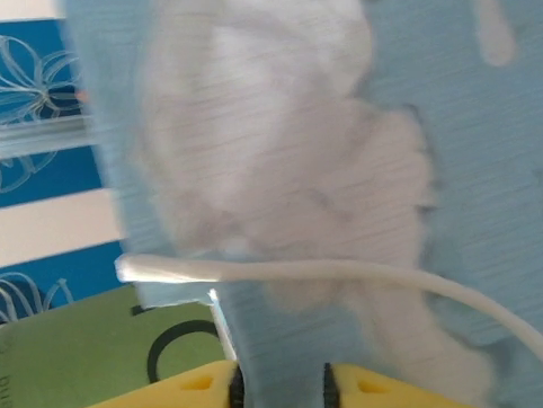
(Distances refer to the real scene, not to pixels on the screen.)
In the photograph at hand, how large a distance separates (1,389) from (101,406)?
0.252 ft

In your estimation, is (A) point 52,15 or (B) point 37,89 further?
(B) point 37,89

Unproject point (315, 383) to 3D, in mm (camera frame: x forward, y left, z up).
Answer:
(99, -10, -41)

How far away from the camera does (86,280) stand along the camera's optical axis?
78.1 centimetres

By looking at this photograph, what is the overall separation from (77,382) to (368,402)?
3.60 inches

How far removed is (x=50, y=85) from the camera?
2.494ft

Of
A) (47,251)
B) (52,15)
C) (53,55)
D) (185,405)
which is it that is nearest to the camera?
(185,405)

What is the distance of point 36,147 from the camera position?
840mm

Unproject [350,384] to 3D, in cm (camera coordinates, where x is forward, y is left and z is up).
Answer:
(7.7, -1.4, -3.2)

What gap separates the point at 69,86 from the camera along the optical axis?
777 mm

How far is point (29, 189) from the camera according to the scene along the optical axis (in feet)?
2.68

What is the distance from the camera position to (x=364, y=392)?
0.241 feet

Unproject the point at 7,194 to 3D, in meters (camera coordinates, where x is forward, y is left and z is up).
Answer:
(0.802, 0.476, 0.017)

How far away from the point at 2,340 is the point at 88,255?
27.94 inches

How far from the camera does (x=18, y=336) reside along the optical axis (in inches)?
5.34

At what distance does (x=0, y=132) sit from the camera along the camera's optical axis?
810mm

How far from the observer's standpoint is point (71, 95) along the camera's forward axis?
0.80 m

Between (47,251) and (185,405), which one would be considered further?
(47,251)

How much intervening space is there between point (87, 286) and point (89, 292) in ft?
0.04

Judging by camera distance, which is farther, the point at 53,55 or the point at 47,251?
the point at 47,251

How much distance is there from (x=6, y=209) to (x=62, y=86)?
0.24m

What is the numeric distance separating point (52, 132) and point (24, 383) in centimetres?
82.3

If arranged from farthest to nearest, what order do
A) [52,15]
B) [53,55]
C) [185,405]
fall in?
[53,55] > [52,15] > [185,405]
